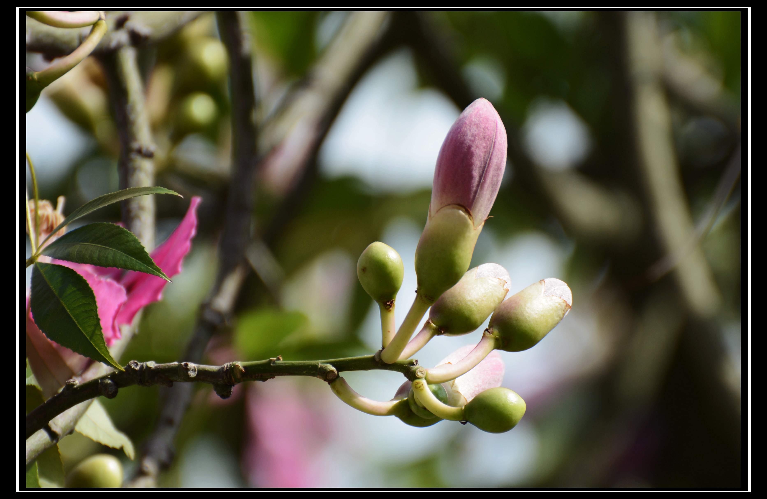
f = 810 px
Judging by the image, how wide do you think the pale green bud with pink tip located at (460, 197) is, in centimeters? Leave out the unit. 1.6
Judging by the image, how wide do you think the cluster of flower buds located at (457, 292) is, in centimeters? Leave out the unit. 5.6
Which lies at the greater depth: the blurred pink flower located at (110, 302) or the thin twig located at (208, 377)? blurred pink flower
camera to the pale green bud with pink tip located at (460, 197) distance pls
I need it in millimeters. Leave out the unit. 216
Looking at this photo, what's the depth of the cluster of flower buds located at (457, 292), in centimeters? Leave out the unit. 21.6
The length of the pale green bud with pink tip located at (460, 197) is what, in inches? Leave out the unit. 2.2
